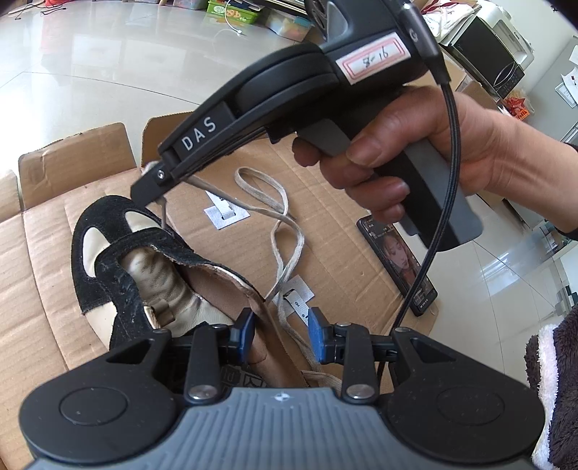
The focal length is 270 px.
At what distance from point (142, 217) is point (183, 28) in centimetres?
86.3

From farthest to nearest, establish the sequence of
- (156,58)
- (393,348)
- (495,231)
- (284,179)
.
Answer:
1. (495,231)
2. (156,58)
3. (284,179)
4. (393,348)

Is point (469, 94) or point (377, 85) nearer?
point (377, 85)

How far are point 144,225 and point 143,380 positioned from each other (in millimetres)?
154

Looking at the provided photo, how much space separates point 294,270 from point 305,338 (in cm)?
7.5

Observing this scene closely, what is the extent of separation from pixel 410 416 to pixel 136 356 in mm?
83

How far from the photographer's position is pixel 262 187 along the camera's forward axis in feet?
1.116

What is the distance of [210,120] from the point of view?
0.092 meters

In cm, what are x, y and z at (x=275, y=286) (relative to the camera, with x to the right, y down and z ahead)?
(-0.6, 3.6, 26.0)

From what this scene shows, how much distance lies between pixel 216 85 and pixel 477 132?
1.630 feet

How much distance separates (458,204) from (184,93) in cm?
46.0

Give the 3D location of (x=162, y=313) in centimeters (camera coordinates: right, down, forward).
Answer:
(-7.7, 4.2, 15.8)

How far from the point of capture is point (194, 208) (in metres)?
0.277

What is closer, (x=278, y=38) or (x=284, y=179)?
(x=284, y=179)

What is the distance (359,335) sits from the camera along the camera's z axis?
0.096 m

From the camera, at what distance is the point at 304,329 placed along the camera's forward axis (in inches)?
10.04

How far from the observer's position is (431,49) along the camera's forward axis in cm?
6.4

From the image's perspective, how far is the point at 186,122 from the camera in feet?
0.317

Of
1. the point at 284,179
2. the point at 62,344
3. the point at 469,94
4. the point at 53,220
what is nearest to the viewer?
the point at 62,344

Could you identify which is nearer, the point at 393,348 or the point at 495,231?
the point at 393,348

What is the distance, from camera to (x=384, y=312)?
31.5 cm

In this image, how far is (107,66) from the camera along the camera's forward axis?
364 millimetres

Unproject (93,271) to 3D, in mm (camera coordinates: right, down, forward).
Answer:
(-129, 15, 152)
